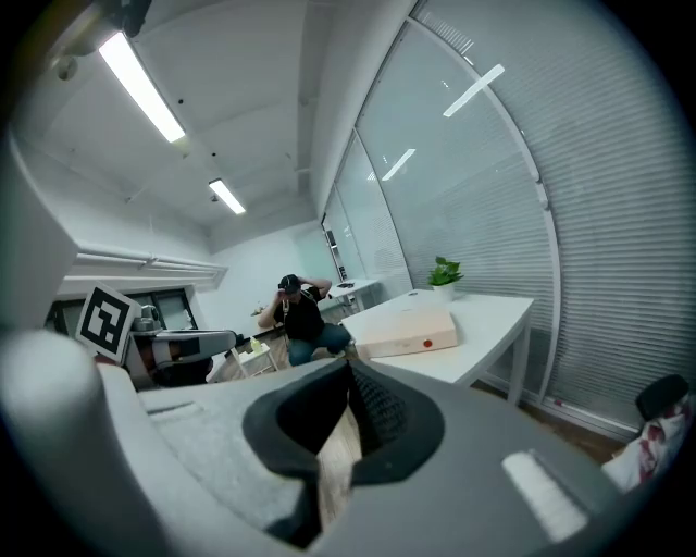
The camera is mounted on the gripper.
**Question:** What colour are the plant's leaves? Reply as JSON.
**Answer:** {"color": "green"}

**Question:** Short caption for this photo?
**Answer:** Wide-angle gripper view of a white office

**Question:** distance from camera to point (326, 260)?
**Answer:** 440 cm

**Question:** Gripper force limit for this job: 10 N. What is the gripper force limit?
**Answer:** The gripper force limit is 10 N.

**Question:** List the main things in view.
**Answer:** gripper, person, tables, flat box, potted plant, black-and-white marker, ceiling lights, glass partition

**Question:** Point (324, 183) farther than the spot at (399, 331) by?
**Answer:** 224 cm

